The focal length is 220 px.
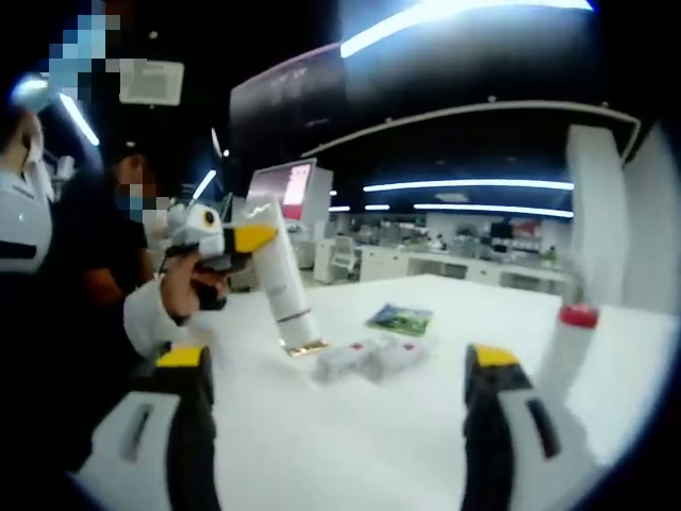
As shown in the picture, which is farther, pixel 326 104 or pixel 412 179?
pixel 412 179

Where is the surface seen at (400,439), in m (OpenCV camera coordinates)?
(0.053, 0.159, 0.136)

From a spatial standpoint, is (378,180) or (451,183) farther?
(378,180)

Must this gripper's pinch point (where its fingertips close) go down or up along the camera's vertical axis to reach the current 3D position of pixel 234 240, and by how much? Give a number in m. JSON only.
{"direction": "up", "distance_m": 0.070}

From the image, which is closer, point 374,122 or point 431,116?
point 431,116

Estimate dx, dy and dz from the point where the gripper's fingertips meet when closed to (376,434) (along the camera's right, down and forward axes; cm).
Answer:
(2.1, 10.2, 1.5)

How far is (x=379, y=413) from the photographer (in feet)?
0.57

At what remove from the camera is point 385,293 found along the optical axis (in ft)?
2.23

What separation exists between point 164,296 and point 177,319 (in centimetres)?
4.1

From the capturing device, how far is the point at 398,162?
14.248 feet

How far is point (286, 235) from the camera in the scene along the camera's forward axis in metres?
0.25

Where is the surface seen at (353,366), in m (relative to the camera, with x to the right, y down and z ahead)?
(0.018, 0.137, 0.243)

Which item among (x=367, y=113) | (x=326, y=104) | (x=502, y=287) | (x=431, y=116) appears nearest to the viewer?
(x=326, y=104)

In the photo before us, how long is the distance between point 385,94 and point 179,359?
3.09 m

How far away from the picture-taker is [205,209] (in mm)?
298

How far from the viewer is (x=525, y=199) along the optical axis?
3627 millimetres

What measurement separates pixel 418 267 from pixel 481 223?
8.584ft

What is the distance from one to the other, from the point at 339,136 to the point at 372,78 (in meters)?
1.59

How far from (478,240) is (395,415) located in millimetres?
5075

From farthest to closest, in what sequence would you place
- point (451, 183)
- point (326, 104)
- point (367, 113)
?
point (451, 183), point (367, 113), point (326, 104)

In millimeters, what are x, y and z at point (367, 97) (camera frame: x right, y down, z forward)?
(383, -2055, 2413)

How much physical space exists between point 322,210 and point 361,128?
2259 millimetres

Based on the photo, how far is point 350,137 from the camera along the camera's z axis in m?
3.52

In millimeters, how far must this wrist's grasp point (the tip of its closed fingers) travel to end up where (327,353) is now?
133

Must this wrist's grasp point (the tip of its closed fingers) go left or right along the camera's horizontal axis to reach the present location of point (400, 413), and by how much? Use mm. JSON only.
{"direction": "right", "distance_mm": 49}

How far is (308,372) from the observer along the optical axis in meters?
0.24

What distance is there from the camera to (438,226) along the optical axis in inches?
185.29
